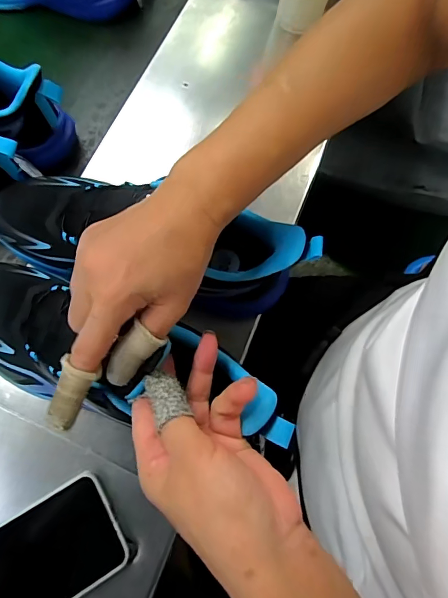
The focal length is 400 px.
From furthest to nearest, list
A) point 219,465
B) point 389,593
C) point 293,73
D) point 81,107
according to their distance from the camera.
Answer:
point 81,107, point 389,593, point 293,73, point 219,465

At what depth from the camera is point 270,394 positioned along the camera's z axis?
0.26 meters

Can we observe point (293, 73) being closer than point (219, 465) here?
No

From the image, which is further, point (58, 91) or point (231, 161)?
point (58, 91)

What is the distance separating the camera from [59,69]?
1.580ft

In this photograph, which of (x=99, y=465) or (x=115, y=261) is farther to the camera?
(x=99, y=465)

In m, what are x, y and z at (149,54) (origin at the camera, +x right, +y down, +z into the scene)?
(-0.099, -0.322, 0.496)

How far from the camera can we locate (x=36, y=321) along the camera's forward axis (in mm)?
300

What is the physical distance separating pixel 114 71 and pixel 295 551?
535mm

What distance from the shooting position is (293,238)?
29.4cm

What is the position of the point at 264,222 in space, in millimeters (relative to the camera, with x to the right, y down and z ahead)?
(30, -62, 320)

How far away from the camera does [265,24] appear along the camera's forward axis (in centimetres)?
53.6

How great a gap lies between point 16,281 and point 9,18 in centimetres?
43.9

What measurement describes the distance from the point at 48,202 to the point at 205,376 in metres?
0.22

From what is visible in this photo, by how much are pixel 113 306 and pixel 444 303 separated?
0.558 feet

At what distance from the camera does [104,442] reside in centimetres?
35.7

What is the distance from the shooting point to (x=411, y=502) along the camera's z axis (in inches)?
8.06

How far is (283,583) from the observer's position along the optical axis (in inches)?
7.70

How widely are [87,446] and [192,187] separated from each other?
251mm

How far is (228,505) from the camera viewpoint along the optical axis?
199 mm

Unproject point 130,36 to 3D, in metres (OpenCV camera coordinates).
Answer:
(-0.127, -0.358, 0.507)

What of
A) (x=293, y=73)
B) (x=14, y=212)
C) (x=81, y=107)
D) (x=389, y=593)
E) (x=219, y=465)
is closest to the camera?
(x=219, y=465)

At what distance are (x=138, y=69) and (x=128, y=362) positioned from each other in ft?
1.39
